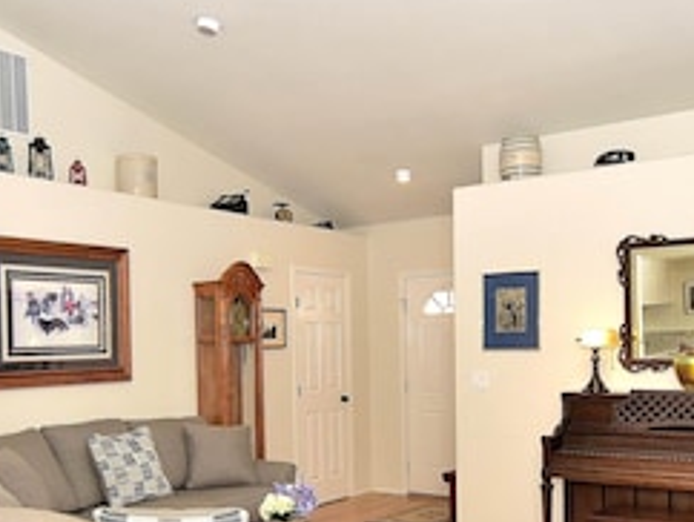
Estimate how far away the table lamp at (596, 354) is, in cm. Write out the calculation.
Edge pixels: (597, 328), (600, 394)
True size ≈ 39.2 cm
Size in the image = √((600 - 597)² + (394 - 328)²) = 66 px
Focal length ≈ 810 px
Depth = focal length · true size / size in the image = 810 · 39.2 / 66 = 481.1 cm
